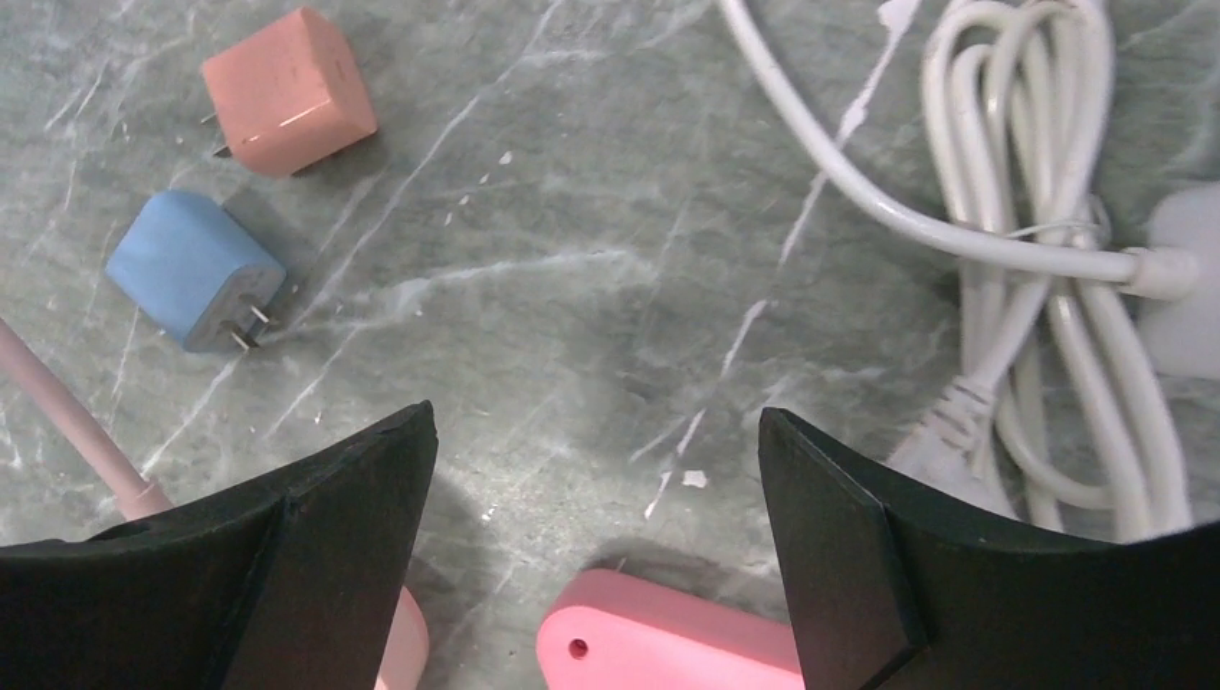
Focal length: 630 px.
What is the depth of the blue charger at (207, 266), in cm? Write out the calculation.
Actual size ≈ 4.3 cm
Edge pixels: (156, 321), (243, 229)
Apparent size = √((243 - 156)² + (321 - 229)²) = 127 px
Depth = focal length × actual size / apparent size = 630 × 4.3 / 127 = 21.3 cm
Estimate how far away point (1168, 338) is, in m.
0.156
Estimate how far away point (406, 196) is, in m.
0.227
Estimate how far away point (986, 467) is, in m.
0.187
